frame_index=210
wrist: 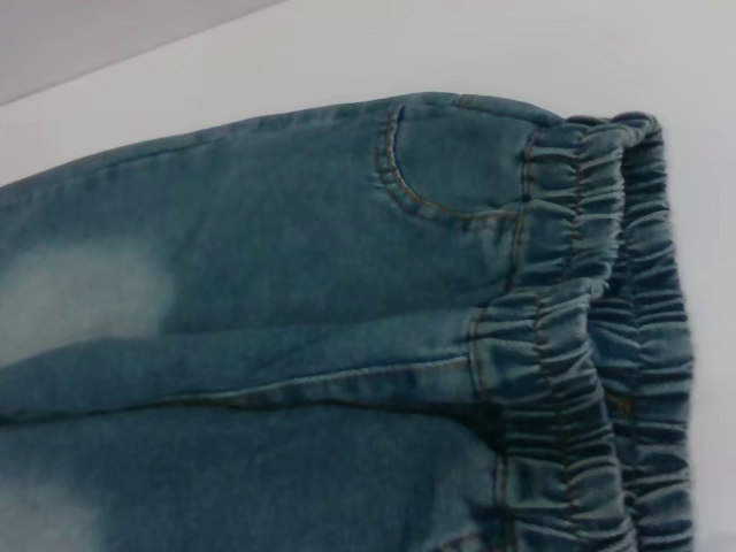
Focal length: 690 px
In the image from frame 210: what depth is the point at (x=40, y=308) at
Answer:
42.7 cm
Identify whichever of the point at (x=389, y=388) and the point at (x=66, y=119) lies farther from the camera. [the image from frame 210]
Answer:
The point at (x=66, y=119)
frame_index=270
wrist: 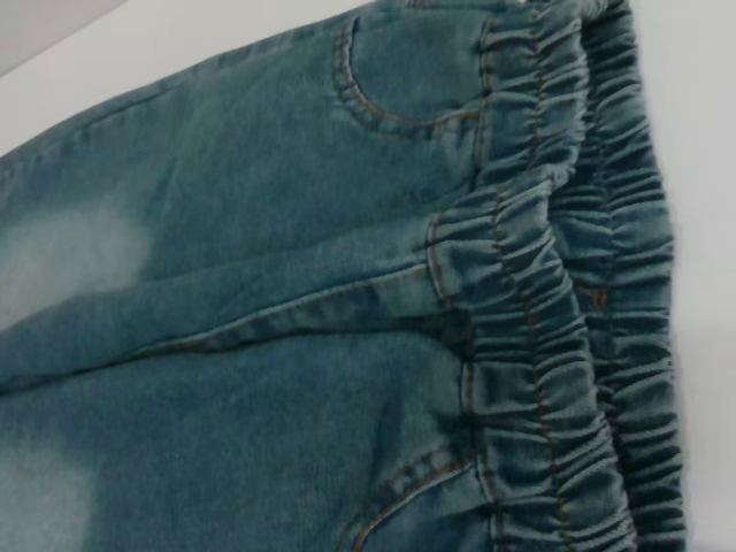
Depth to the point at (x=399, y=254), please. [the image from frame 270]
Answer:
24.4 cm
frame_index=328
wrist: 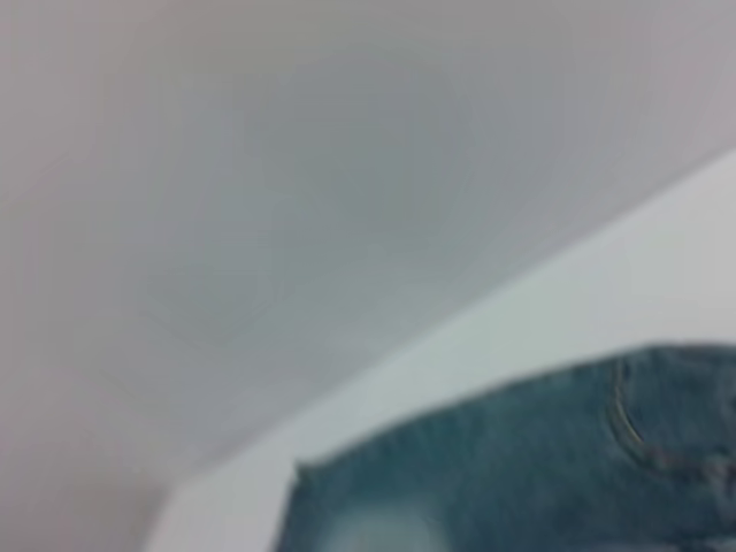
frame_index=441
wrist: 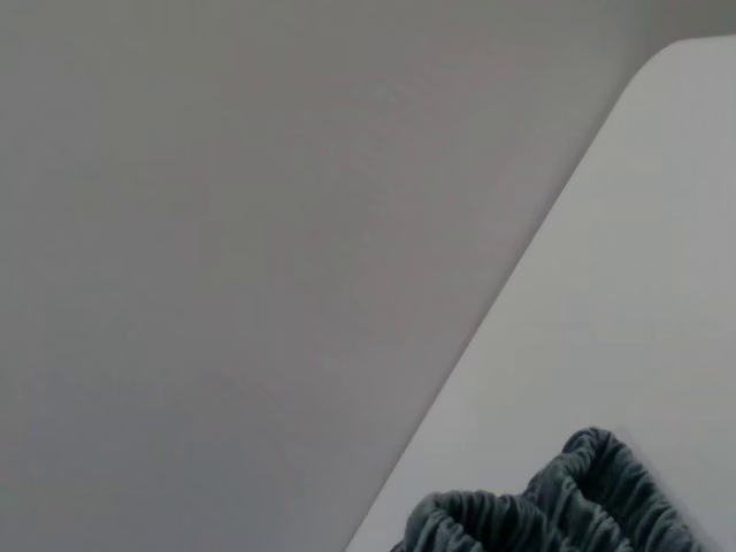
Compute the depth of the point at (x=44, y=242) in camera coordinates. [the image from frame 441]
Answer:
30.0 cm
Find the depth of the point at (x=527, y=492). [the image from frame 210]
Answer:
23.5 cm
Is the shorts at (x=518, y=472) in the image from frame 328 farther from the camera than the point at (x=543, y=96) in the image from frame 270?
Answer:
Yes
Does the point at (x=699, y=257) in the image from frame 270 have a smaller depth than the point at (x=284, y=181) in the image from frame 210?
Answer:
Yes
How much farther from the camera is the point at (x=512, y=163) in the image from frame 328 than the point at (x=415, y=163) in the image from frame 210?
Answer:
13.7 cm
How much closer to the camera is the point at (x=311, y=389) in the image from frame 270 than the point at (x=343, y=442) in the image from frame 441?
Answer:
13.4 cm
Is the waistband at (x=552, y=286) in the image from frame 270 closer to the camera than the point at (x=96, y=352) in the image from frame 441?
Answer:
Yes
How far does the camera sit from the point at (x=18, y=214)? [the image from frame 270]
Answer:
45.6 cm
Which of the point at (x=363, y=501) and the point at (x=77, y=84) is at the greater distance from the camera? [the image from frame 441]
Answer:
The point at (x=363, y=501)
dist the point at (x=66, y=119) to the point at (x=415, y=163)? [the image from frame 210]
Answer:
32.6 cm
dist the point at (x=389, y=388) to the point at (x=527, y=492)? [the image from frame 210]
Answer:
6.5 cm
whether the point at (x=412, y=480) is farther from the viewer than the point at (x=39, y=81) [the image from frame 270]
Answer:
No
